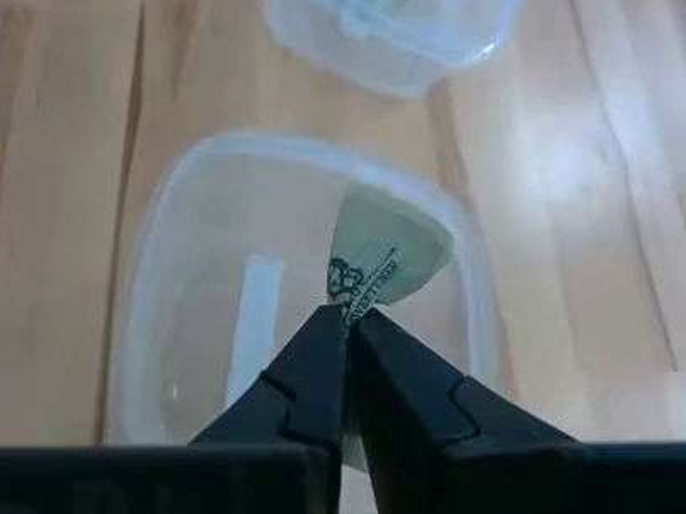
| more distant: the spot at x=179, y=513 or the spot at x=337, y=370 | the spot at x=337, y=370 |
| sensor-to-spot at x=106, y=346 distance | 14.8 centimeters |
| the spot at x=482, y=133–the spot at x=269, y=429 distance | 20.5 centimeters |
